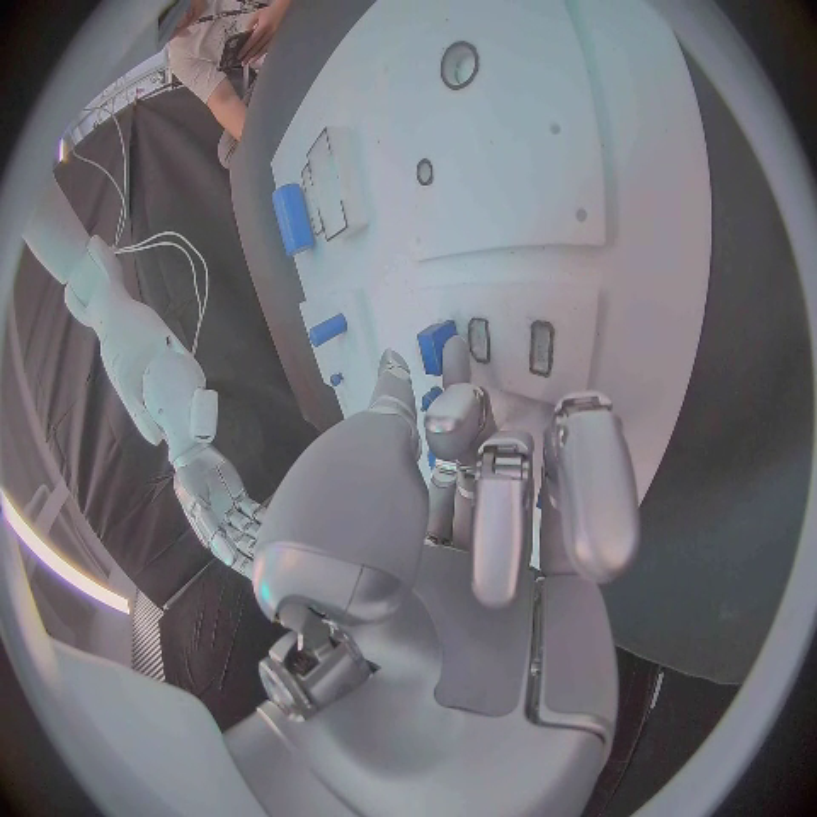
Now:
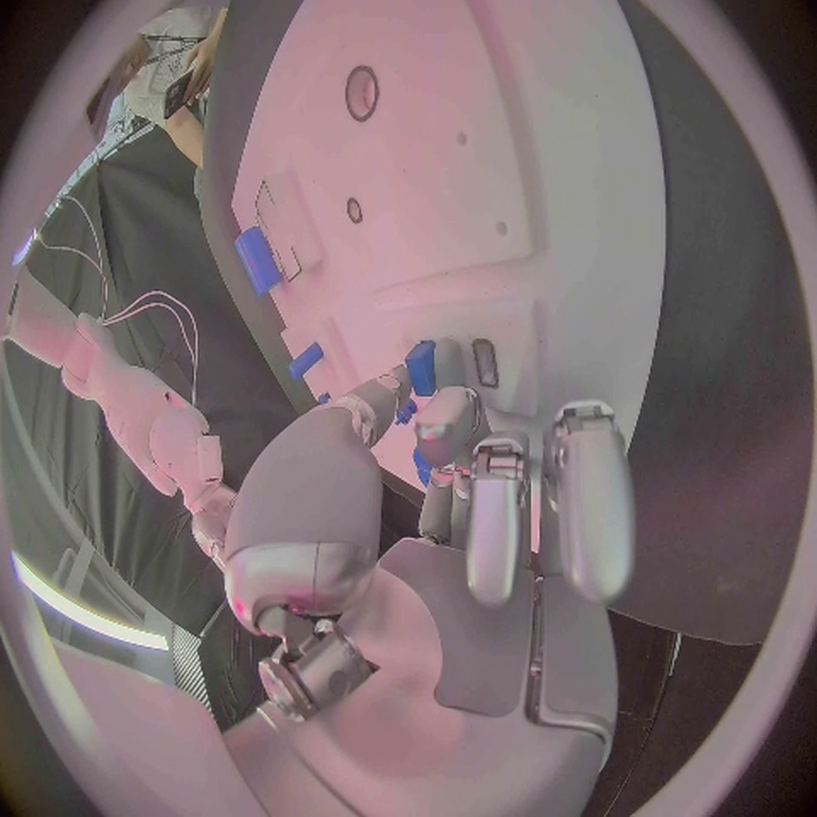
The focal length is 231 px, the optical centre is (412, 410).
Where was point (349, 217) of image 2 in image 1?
[417, 178]
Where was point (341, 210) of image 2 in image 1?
[408, 171]
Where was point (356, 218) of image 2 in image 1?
[425, 180]
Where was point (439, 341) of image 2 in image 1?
[495, 319]
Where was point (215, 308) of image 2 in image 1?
[227, 277]
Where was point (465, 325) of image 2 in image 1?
[525, 306]
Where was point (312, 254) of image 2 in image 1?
[359, 216]
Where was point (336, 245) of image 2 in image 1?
[390, 209]
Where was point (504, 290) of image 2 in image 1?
[570, 277]
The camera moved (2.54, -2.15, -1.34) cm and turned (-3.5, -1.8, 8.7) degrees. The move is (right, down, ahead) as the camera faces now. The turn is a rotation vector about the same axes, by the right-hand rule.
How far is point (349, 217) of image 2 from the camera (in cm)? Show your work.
Match in image 1: (417, 178)
Lens distortion: too large to triangulate
Depth ≈ 11.3 cm
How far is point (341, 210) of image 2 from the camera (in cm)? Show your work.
Match in image 1: (408, 171)
Lens distortion: too large to triangulate
Depth ≈ 11.5 cm
